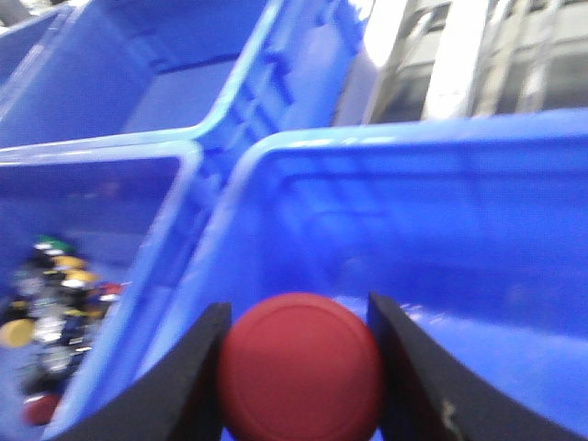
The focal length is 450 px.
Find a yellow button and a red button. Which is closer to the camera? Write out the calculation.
Yellow button: pixel (16, 331), depth ≈ 53.6 cm
Red button: pixel (300, 371), depth ≈ 8.8 cm
Comparison: 8.8 < 53.6
Closer to the camera: red button
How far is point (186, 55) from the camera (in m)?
0.732
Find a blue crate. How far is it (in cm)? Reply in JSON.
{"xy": [140, 71], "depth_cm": 76.9}
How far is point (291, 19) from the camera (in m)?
0.415
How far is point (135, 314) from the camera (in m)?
0.293
